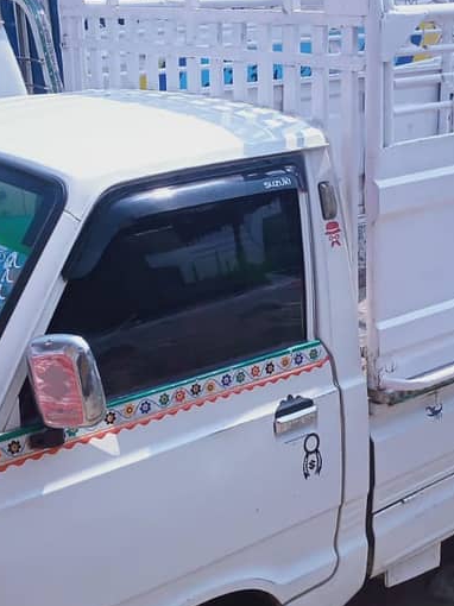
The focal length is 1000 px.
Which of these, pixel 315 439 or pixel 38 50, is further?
pixel 38 50

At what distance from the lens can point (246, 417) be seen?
106 inches

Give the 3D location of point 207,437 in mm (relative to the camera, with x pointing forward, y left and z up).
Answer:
(2601, 51, -350)

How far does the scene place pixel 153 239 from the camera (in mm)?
2561

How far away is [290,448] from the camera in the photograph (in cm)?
278

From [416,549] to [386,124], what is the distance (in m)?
1.42

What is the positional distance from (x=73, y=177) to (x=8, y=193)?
197mm

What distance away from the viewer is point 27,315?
232 cm

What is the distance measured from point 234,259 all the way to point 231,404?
1.28ft

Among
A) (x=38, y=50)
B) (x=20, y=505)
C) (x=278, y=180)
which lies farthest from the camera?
(x=38, y=50)

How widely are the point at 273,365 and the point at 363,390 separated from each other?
0.35 meters

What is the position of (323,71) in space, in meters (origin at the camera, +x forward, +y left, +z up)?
(3.06, -0.30, 0.71)

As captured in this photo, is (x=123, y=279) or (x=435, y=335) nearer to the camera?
(x=123, y=279)

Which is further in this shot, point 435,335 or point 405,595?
point 405,595

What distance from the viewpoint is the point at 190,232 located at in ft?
8.64

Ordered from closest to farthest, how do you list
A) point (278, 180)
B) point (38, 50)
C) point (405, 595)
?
1. point (278, 180)
2. point (405, 595)
3. point (38, 50)

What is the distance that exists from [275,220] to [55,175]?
64cm

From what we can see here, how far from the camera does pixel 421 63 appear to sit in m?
5.31

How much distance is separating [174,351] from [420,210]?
3.19ft

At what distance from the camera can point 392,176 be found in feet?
9.74

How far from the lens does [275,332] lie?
2.79 metres

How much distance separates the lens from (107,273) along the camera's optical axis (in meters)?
2.46

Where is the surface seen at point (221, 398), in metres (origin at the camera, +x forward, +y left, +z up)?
(2.65, 0.01, -0.25)
